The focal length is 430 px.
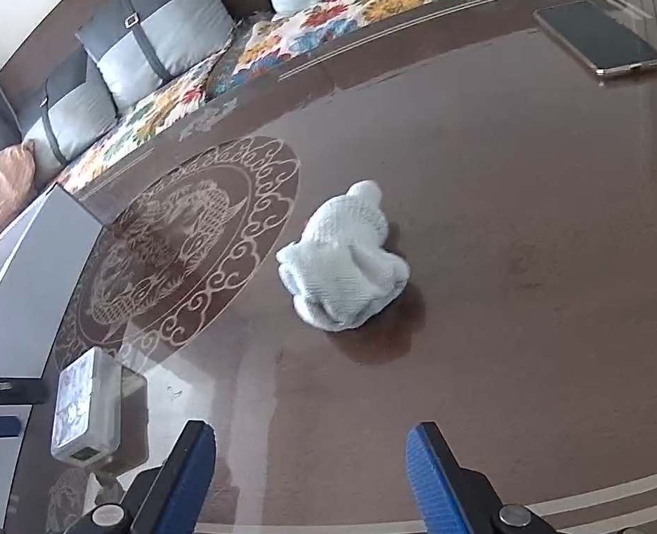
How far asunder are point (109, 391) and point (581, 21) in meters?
0.565

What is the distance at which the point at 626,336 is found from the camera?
17.2 centimetres

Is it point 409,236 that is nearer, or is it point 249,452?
point 249,452

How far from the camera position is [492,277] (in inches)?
9.06

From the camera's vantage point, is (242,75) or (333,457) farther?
(242,75)

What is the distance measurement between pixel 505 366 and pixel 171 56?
1483 millimetres

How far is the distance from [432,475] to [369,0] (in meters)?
1.105

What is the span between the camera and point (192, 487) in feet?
0.292

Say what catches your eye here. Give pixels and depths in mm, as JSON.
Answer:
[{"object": "case", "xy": [86, 407], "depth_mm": 277}, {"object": "cloth", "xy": [343, 267], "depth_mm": 232}]

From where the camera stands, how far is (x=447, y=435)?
7.39 inches

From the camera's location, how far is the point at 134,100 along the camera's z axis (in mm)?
1411

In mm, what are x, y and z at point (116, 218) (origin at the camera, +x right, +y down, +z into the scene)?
(-304, -78, 573)

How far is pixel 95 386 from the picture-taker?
11.54 inches

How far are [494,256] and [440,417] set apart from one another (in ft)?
0.325

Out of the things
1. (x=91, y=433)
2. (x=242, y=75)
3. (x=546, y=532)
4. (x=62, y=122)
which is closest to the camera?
(x=546, y=532)

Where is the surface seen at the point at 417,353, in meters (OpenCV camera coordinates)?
(0.048, 0.045, 0.223)

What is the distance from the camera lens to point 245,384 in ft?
0.873

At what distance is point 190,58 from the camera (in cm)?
129.6
